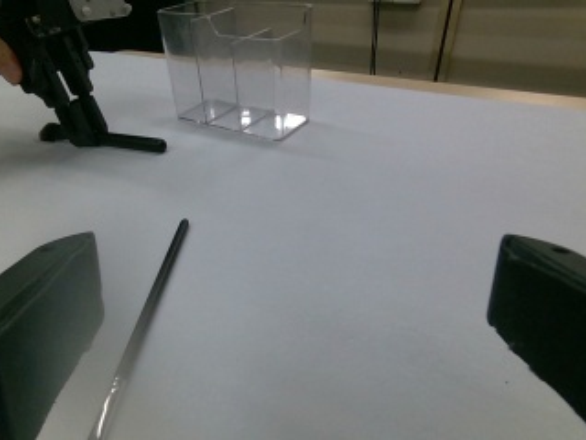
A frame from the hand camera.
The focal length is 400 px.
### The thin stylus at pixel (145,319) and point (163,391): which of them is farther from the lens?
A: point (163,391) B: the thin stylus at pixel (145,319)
B

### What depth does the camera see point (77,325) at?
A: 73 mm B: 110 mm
A

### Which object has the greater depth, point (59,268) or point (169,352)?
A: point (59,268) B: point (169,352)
B

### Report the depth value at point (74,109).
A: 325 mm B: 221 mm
A

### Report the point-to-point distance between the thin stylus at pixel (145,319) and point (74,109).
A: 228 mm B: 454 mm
A

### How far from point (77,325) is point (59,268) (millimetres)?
13 mm

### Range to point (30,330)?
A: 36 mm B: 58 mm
B

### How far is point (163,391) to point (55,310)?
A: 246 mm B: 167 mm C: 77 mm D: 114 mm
D

